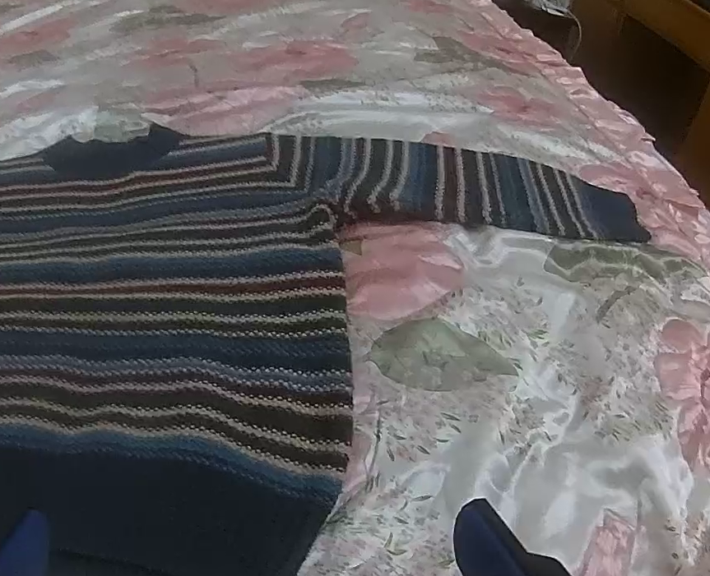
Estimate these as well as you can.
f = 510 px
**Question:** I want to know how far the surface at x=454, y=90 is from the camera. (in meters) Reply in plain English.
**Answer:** From where the picture was taken, the surface at x=454, y=90 is about 0.754 meters away.

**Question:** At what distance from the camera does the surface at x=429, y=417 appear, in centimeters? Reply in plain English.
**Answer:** The distance between the lens and the surface at x=429, y=417 is 36.3 centimeters.

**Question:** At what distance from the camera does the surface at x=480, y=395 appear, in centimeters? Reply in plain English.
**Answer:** The camera is separated from the surface at x=480, y=395 by 38.0 centimeters.

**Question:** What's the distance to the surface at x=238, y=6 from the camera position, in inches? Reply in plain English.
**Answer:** Along the camera's viewing axis, the surface at x=238, y=6 is 39.0 inches out.

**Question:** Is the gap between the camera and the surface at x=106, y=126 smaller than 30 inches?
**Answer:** yes

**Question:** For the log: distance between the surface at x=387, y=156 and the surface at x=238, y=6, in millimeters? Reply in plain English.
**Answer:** The surface at x=387, y=156 and the surface at x=238, y=6 sit about 683 millimeters from each other.

